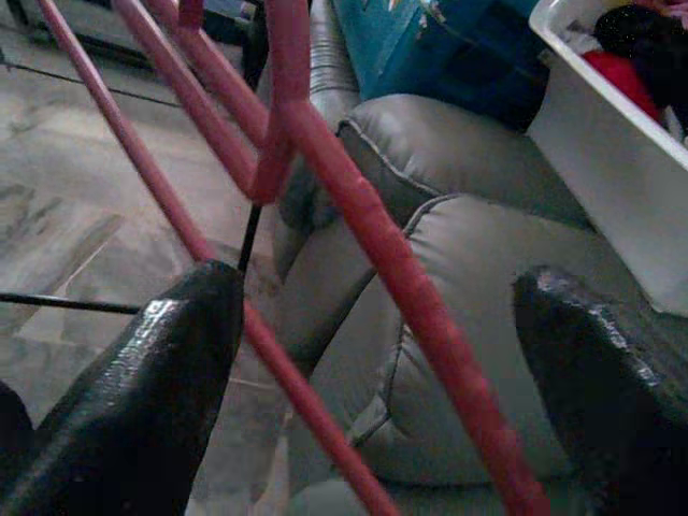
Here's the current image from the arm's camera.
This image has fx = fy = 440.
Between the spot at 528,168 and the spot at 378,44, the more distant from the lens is the spot at 378,44.
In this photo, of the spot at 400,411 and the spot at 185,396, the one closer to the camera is the spot at 185,396.
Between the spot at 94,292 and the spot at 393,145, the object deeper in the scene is the spot at 94,292.
